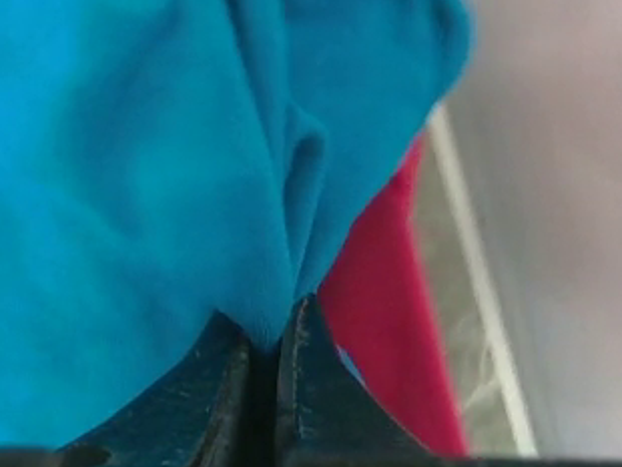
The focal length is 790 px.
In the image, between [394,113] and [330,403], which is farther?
[394,113]

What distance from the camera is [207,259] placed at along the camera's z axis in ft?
0.448

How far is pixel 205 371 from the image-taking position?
4.00 inches

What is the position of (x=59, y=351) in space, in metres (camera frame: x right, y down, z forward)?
(-0.049, 0.023, 0.154)

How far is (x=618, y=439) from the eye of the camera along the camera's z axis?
0.915ft

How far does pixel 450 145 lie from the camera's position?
0.989 feet

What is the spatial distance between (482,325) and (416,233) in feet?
0.153

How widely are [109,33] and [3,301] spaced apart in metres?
0.059

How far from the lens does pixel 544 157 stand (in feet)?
0.887

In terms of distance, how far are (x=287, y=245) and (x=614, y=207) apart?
0.476 ft

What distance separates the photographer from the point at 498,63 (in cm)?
27.8

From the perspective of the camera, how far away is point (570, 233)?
270 mm

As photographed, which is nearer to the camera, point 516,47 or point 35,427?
point 35,427

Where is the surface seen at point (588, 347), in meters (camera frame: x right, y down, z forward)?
(0.098, 0.040, 0.279)

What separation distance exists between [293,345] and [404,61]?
7.4cm

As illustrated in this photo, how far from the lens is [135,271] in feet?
0.472

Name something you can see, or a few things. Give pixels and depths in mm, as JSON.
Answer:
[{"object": "magenta t-shirt", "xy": [382, 319], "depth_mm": 179}]

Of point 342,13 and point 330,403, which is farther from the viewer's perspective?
point 342,13
